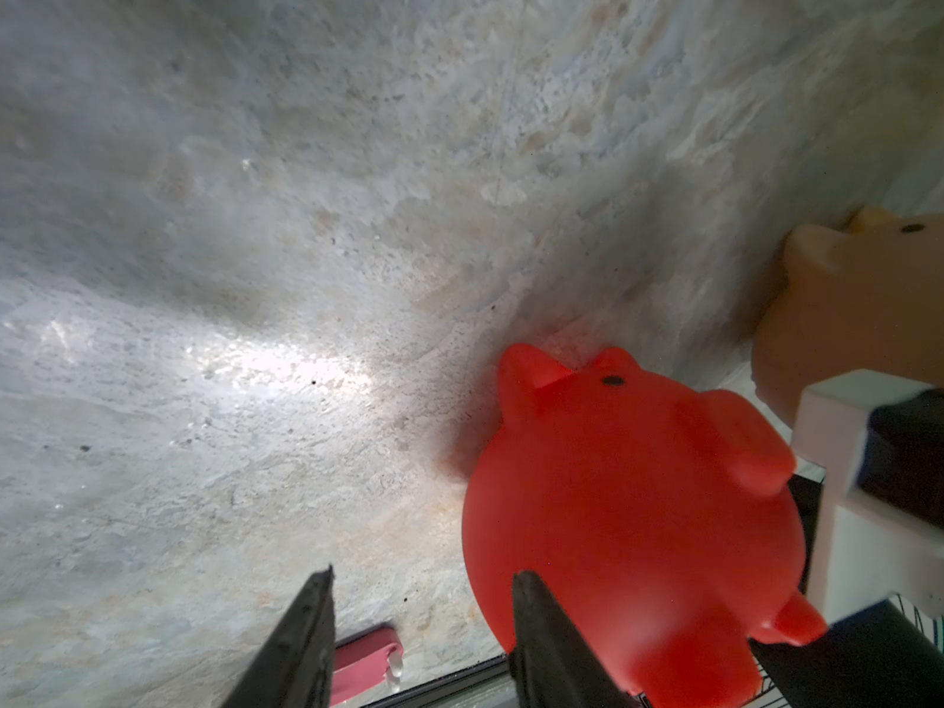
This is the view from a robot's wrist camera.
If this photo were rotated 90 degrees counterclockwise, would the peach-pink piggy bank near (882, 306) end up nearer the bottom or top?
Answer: top
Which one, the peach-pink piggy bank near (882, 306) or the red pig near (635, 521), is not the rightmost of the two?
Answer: the red pig
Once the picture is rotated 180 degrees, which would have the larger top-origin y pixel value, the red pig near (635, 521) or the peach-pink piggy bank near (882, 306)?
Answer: the peach-pink piggy bank
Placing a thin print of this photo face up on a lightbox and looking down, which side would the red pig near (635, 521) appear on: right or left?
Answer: right
